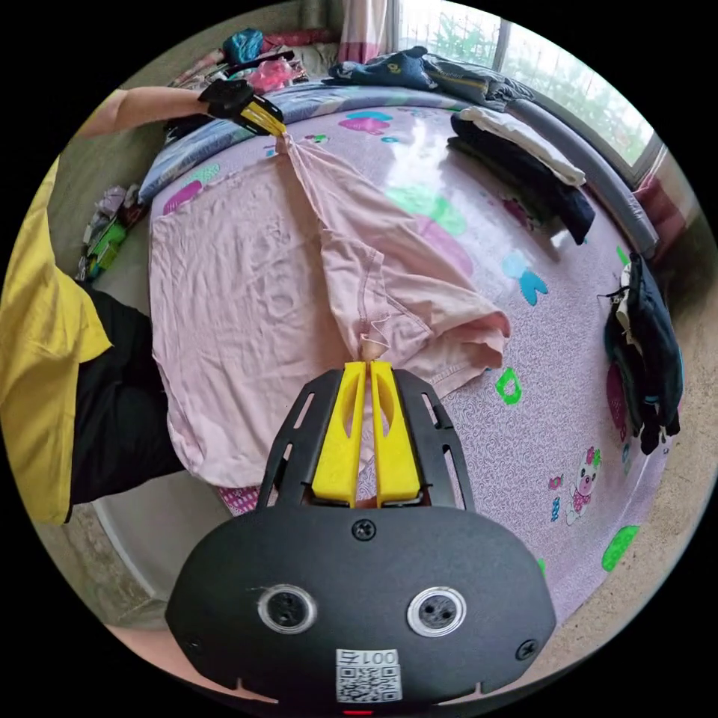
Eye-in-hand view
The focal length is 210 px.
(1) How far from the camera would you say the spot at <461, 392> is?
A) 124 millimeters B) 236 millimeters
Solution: B)
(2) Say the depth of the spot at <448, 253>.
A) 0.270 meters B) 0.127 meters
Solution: A)
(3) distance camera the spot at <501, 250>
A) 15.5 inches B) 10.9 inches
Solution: B)
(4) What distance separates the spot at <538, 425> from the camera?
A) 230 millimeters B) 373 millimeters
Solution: A)
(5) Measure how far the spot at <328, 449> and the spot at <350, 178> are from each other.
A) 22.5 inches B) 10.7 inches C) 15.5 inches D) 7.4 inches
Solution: C)
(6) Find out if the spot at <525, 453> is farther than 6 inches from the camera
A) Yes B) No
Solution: A)
